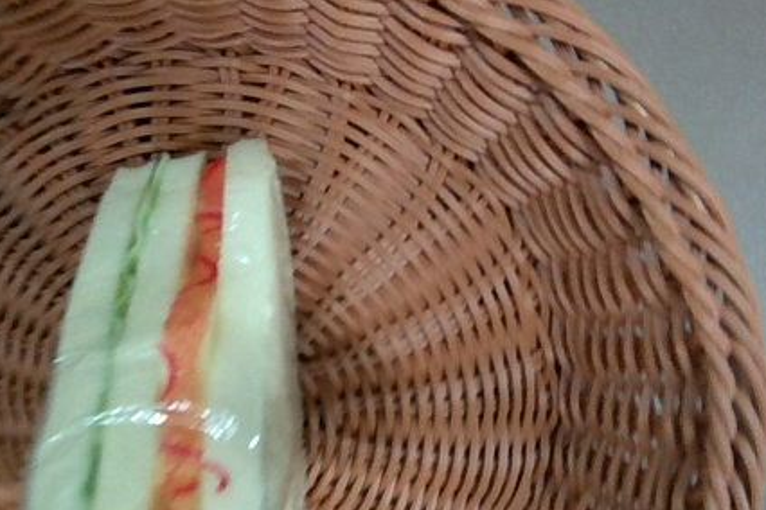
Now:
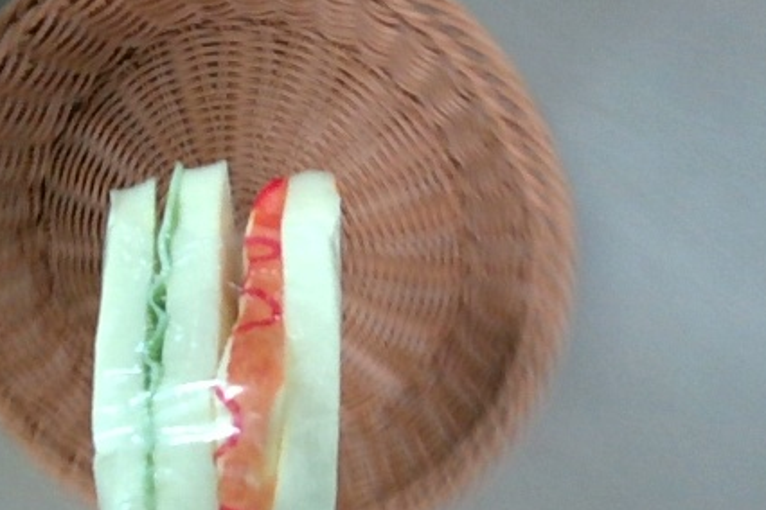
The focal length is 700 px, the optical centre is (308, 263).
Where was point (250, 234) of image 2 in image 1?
moved
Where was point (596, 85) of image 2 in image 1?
[737, 135]
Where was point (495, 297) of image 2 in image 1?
[619, 477]
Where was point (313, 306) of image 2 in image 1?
moved
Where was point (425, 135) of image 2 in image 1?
[488, 222]
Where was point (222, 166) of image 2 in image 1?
moved
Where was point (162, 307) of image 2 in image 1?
moved
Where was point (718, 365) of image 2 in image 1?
out of view
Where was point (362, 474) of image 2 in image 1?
out of view
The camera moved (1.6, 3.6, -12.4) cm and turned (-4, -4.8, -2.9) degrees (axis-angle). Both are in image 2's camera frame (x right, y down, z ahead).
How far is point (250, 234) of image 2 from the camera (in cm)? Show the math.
Same point in image 1: it moved, so can't triangulate
Depth by eye: about 13.7 cm
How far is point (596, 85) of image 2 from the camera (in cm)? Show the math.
Same point in image 1: (737, 135)
Lens distortion: small
Without the rotation = (737, 135) rotated by (4, 4.8, 2.9) degrees = (837, 100)
Parallax in x = 837 - 596 = 241 px
Pixels from centre = 837 - 308 = 529 px
Depth = (focal length * move right - pixels from centre * move ahead) / parallax = (700 * 1.6 - 529 * (-12.4)) / 241 = (1120 - (-6559.6)) / 241 = 7679.6 / 241 = 31.9 cm
